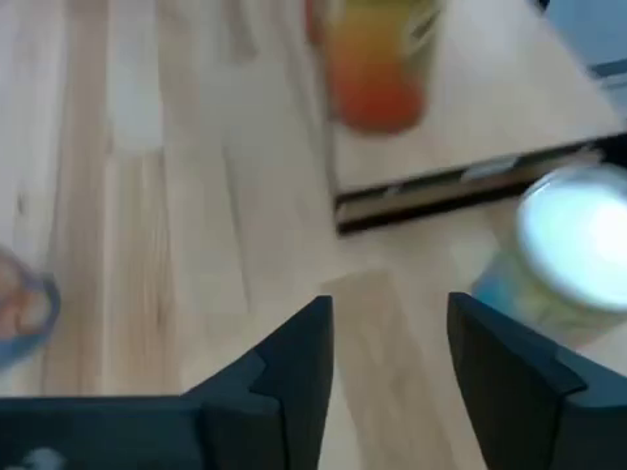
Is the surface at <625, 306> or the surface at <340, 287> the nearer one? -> The surface at <625, 306>
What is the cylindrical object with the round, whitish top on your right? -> It looks like a tin can.
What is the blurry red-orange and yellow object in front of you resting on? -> a pale surface with a dark edge
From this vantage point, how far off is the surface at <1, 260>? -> Approx. 9.4 inches
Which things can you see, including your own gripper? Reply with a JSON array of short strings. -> ["black gripper fingers", "can with a whitish top", "red-orange and yellow object", "pale surface with a dark edge", "blue-rimmed object", "wooden tabletop"]
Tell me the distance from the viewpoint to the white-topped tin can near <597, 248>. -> Approx. 6.1 inches
